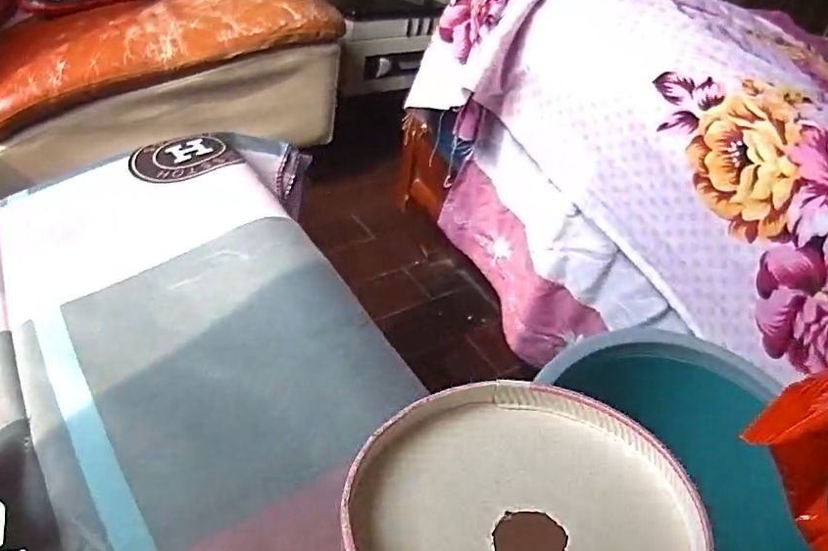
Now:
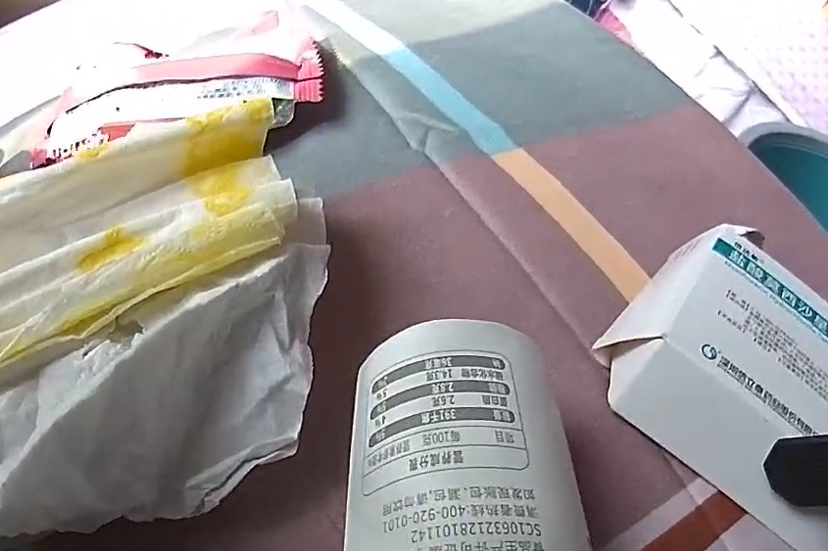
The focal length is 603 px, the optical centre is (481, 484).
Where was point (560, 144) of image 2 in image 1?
[207, 549]
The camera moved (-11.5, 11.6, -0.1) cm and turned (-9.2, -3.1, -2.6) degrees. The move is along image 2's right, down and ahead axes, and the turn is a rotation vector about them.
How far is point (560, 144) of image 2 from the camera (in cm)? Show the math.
Same point in image 1: (207, 549)
Lens distortion: too large to triangulate
Estimated depth ≈ 20.2 cm
